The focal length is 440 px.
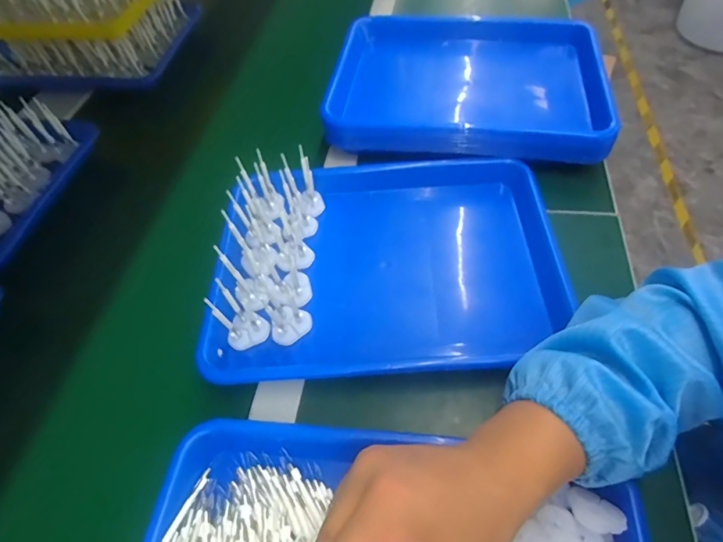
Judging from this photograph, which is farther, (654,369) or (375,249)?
(375,249)

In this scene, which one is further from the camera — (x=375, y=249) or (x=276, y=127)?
(x=276, y=127)

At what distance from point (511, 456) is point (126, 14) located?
2.419 feet

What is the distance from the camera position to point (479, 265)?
0.439 m

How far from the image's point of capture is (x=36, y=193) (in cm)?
54.3

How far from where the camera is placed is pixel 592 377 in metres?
0.271

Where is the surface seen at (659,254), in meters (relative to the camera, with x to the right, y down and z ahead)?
(0.885, -0.048, 1.256)

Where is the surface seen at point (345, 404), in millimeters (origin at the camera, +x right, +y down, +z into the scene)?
(-13, 118, 389)

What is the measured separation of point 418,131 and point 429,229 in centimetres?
11.6

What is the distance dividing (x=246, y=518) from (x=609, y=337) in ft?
0.906

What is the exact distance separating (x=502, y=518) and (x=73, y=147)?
2.090 feet

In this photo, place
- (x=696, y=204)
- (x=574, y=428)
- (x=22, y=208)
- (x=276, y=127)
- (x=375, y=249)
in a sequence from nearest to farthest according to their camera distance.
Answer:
(x=574, y=428)
(x=375, y=249)
(x=22, y=208)
(x=276, y=127)
(x=696, y=204)

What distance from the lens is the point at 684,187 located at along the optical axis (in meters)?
1.376

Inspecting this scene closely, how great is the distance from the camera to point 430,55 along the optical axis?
0.615m

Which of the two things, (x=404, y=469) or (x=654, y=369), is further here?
(x=654, y=369)

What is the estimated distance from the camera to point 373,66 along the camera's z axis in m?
0.604

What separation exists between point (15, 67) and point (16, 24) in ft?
0.299

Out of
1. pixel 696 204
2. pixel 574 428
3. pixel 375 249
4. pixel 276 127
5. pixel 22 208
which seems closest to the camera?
pixel 574 428

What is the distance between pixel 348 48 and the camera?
588 millimetres

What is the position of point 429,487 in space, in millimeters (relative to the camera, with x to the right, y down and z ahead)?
(35, 111, 223)

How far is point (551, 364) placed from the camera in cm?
29.0

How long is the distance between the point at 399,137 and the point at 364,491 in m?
0.385

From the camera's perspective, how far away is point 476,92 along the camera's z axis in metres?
0.574
